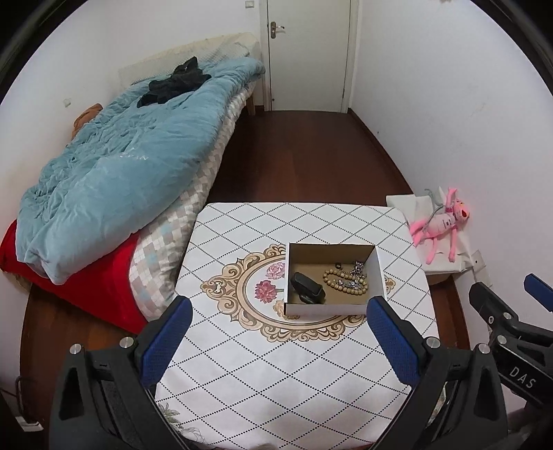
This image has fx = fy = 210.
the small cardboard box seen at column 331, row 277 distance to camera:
428mm
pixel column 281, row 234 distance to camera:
499mm
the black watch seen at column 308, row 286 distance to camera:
363mm
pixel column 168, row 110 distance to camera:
917mm
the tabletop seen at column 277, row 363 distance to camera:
327mm
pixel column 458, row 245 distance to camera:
699mm
